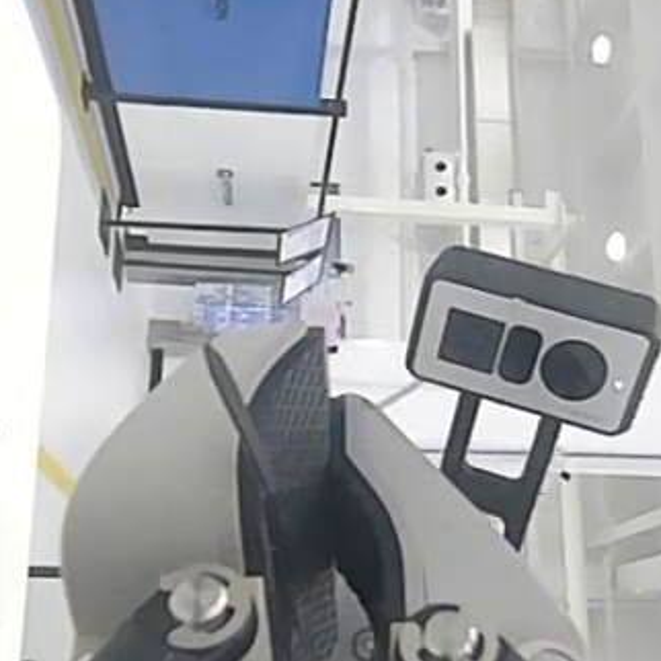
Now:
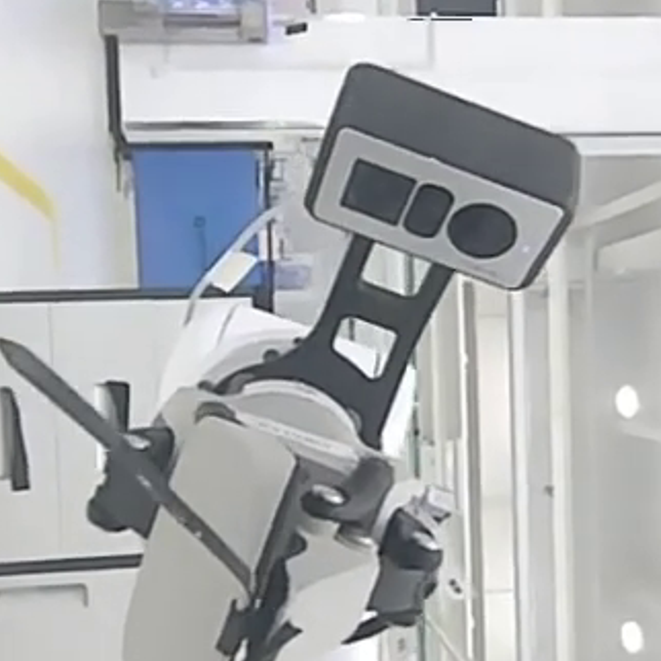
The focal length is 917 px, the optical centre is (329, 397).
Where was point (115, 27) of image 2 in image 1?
[162, 342]
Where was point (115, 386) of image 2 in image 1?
out of view
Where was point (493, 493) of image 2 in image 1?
out of view
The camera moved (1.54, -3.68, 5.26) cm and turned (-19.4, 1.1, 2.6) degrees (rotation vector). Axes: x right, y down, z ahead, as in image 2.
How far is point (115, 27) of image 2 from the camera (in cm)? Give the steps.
Same point in image 1: (162, 342)
Lens distortion: small
With the camera's turn undone = (162, 342) rotated by (19.4, -1.1, -2.6) degrees = (119, 19)
Disparity in y = 19 - 27 = -8 px, too small to triangulate
Estimated depth ~ 409.7 cm
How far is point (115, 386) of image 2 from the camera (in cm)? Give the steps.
Same point in image 1: out of view, so can't triangulate
Estimated depth ~ 111.4 cm
